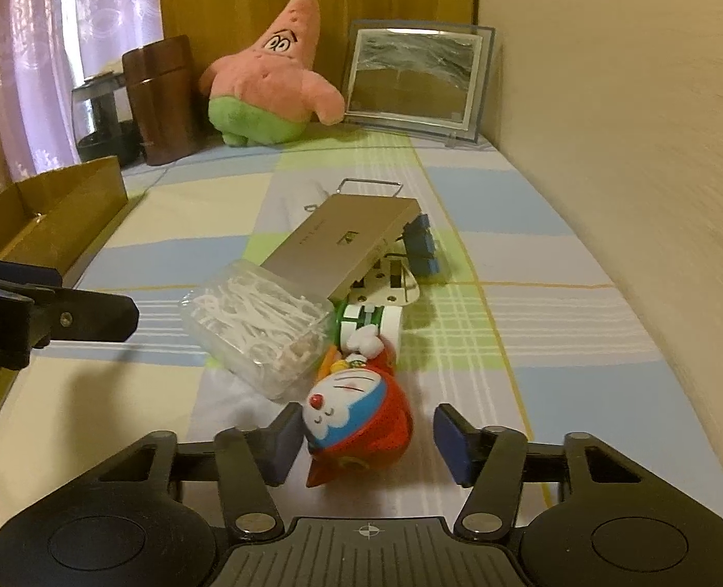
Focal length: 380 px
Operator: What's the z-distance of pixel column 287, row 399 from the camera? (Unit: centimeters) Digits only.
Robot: 19.0
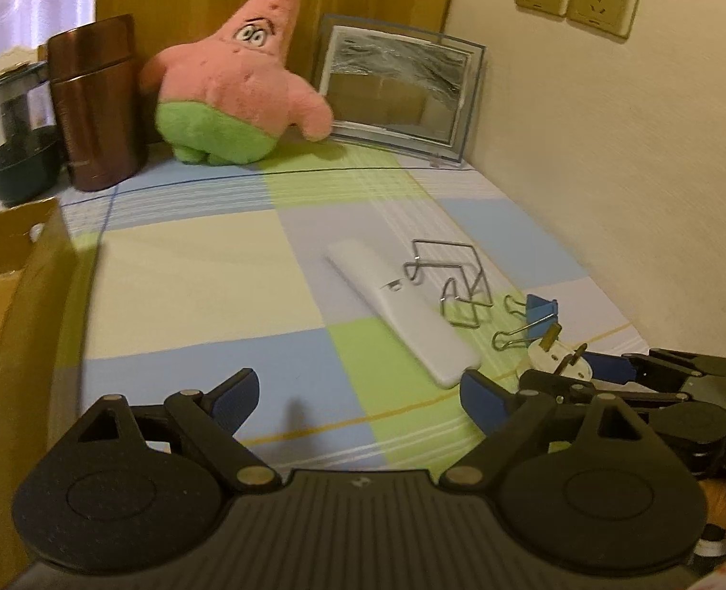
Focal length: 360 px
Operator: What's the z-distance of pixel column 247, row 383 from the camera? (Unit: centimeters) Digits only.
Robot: 12.8
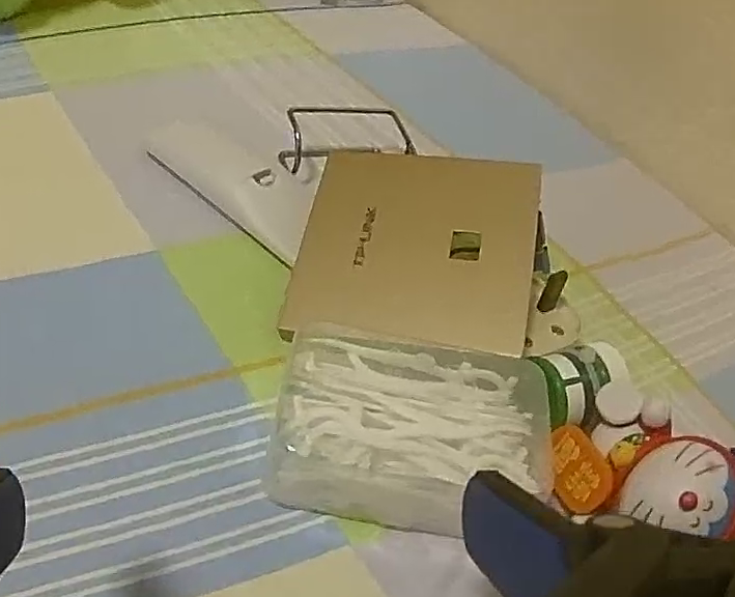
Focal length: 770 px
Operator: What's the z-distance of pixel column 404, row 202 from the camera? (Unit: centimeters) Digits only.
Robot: 29.6
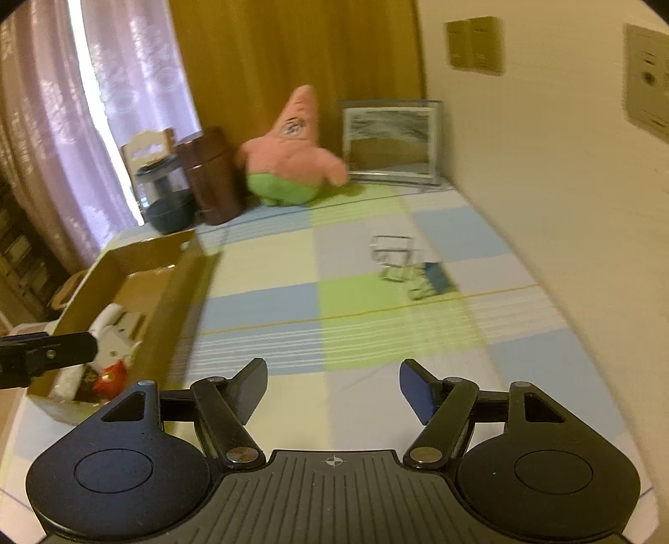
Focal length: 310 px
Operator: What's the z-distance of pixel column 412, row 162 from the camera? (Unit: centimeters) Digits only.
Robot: 57.0
